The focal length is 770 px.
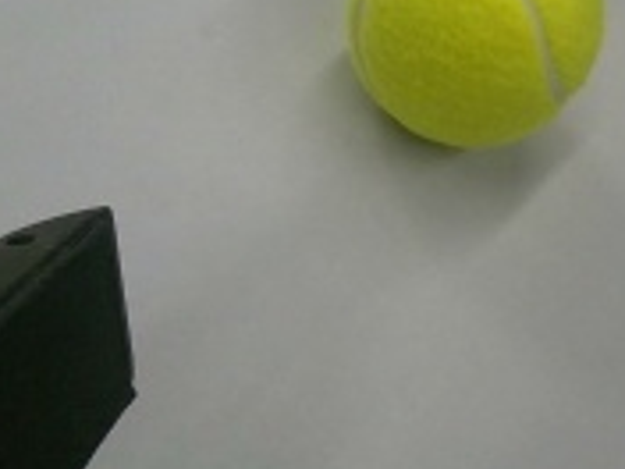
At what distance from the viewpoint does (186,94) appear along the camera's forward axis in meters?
0.210

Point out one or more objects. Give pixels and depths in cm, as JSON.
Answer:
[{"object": "ball", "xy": [477, 15], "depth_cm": 16.8}]

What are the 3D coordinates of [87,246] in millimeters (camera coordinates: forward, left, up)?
(88, 24, -1)

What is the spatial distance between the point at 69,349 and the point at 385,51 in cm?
12.2

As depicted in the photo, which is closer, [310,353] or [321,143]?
[310,353]

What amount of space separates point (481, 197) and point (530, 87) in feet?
0.148

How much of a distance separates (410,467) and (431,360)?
2.7 centimetres

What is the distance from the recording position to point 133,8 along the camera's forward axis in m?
0.219

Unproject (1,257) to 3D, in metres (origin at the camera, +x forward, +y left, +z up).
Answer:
(0.084, 0.031, -0.002)

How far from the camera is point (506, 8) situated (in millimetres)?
167

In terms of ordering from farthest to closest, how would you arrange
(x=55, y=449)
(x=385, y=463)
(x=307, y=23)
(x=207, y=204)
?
(x=307, y=23), (x=207, y=204), (x=385, y=463), (x=55, y=449)

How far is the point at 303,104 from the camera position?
21.6 cm

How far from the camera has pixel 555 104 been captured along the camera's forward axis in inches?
7.33

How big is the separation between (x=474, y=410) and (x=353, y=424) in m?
0.031

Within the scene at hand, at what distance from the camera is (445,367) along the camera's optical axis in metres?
0.189

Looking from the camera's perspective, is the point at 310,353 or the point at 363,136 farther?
the point at 363,136

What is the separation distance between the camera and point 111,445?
0.167 meters

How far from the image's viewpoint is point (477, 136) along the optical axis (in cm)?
19.1
